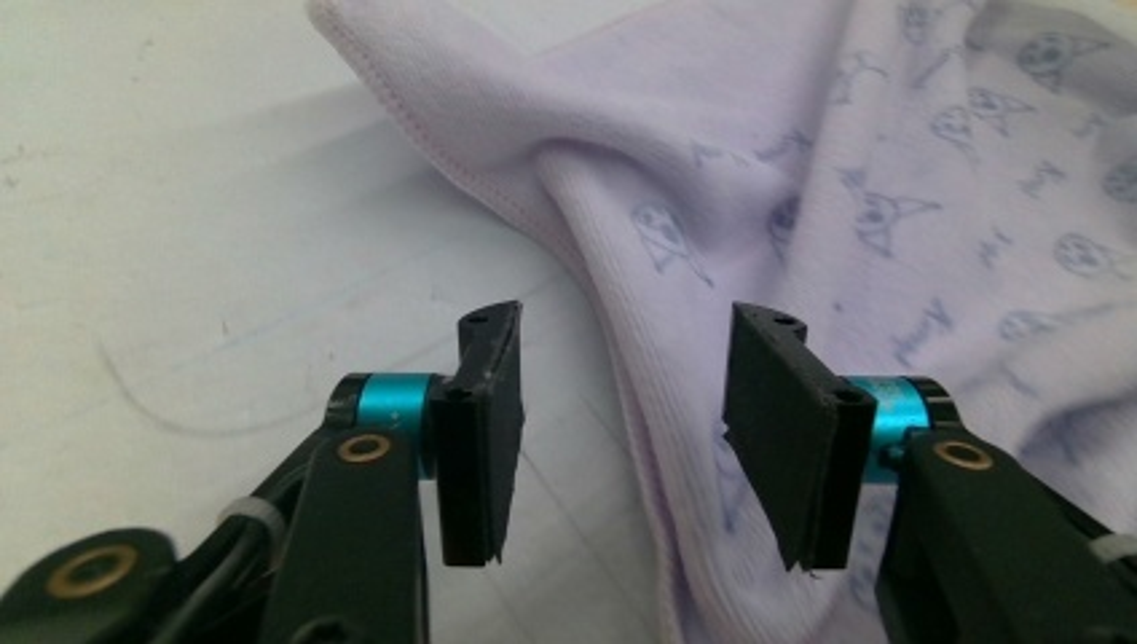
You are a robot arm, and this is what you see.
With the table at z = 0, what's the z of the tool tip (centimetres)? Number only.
2.6
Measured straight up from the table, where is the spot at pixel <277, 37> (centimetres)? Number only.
0.0
